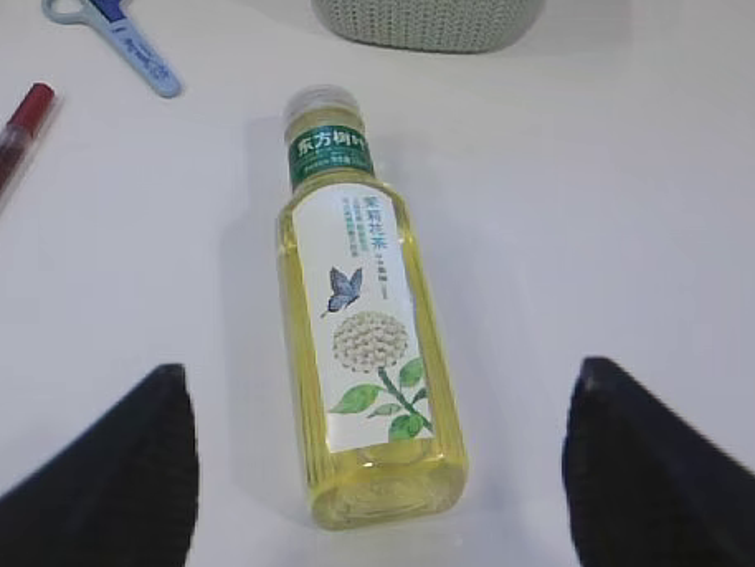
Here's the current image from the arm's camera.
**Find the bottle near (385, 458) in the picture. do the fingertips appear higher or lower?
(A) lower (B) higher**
B

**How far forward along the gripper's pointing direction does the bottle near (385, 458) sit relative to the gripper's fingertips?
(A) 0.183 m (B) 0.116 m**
B

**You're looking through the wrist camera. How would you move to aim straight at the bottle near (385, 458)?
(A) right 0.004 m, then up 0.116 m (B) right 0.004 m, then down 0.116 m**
B

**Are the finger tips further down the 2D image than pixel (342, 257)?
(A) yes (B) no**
A

